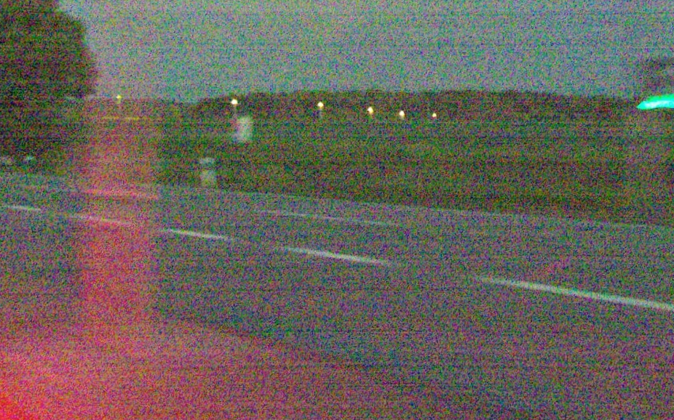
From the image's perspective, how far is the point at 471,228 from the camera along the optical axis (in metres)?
12.7

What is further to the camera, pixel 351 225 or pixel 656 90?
pixel 656 90

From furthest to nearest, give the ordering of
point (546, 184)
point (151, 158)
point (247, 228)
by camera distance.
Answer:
point (151, 158) > point (546, 184) > point (247, 228)

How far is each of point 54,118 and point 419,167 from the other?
1039 inches

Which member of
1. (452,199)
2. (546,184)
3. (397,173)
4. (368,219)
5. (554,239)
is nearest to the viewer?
(554,239)

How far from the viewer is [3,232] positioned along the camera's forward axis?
37.2ft

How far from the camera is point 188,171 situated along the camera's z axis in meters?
30.0

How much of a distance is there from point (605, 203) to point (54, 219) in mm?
11620

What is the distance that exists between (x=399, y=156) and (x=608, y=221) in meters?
11.6

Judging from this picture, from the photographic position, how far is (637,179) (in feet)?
49.5

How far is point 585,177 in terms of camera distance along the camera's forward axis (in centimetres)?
1925

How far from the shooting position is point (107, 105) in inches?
176

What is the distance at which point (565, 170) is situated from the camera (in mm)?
20215

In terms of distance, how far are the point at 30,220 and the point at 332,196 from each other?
29.7 feet

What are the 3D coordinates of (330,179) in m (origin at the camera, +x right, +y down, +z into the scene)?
(-0.17, -1.02, 24.96)

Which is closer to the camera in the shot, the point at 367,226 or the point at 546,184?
the point at 367,226

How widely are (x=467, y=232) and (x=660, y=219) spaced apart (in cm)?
481

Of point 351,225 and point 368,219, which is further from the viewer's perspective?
point 368,219

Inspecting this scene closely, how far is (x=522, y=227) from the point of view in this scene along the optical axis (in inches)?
505

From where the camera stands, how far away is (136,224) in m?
12.6

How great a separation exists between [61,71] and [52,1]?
713 cm

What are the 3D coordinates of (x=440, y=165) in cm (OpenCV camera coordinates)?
(344, -144, 2379)

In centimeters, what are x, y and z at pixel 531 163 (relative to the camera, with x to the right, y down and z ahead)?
(586, -134, 2138)
